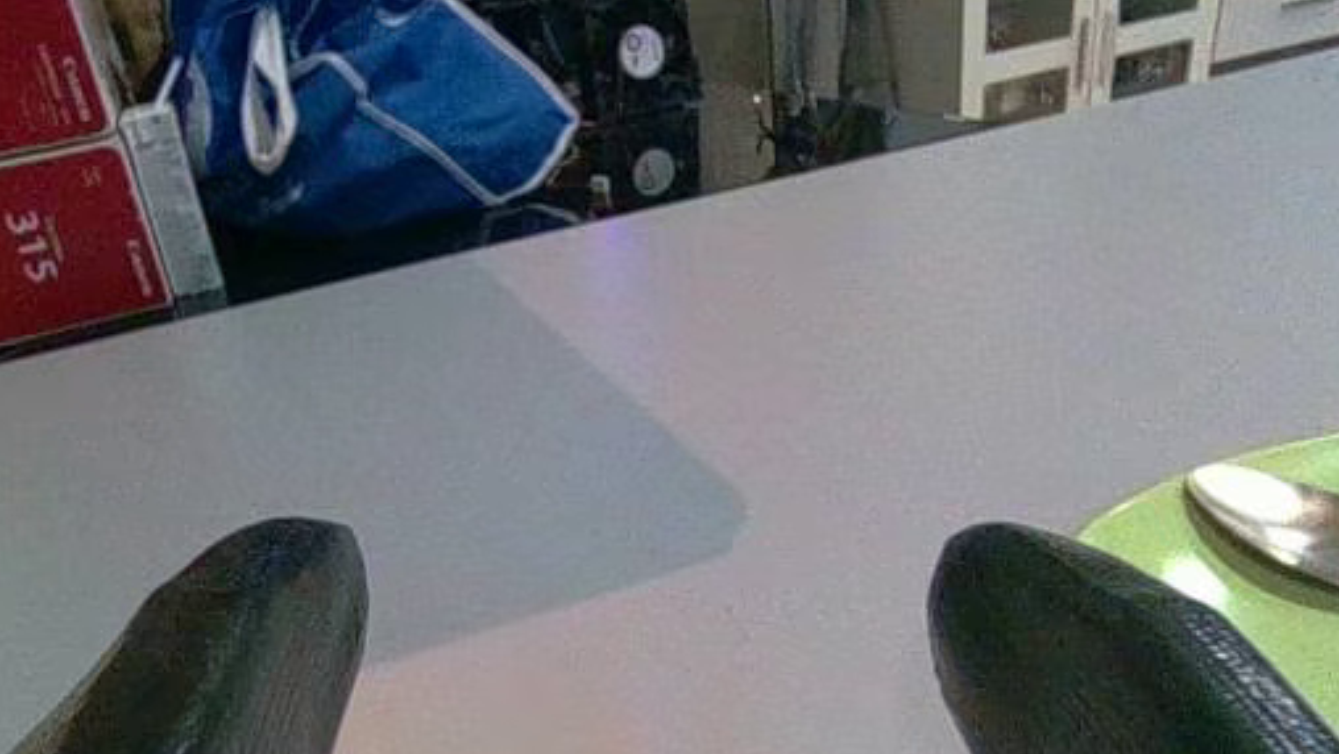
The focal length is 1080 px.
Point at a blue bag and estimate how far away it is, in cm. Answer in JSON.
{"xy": [349, 104], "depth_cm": 71.8}
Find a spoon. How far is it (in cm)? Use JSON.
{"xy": [1329, 539], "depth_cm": 28.0}
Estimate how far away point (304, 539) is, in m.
0.093
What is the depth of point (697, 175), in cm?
106.2
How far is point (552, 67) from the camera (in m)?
0.989
